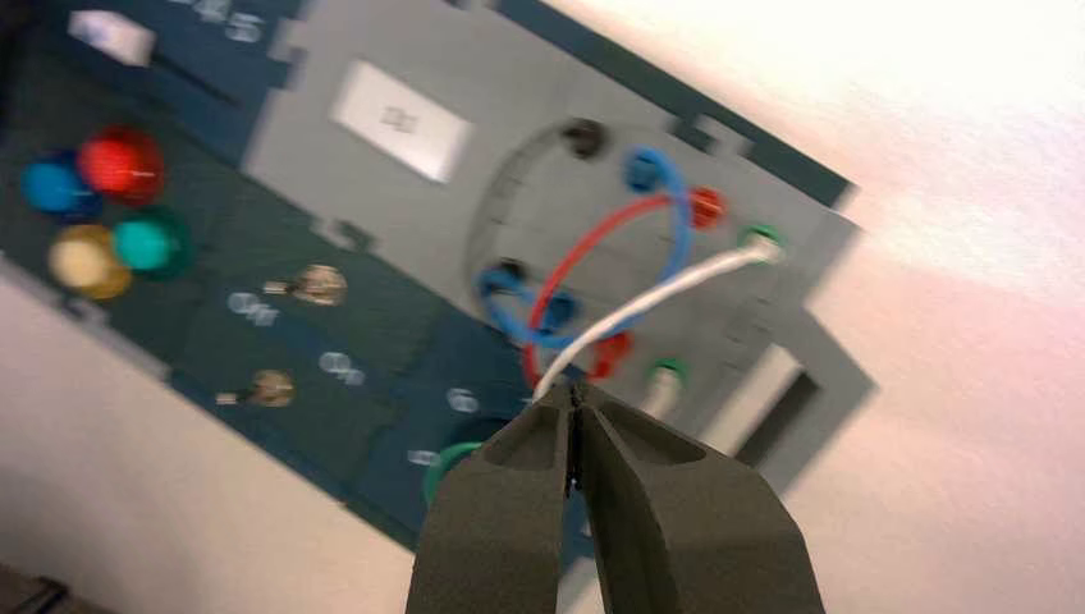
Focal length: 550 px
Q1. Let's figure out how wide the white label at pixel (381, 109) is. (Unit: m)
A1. 0.024 metres.

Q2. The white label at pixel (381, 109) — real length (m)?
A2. 0.051 metres.

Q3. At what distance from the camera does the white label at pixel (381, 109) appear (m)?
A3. 0.197 metres.

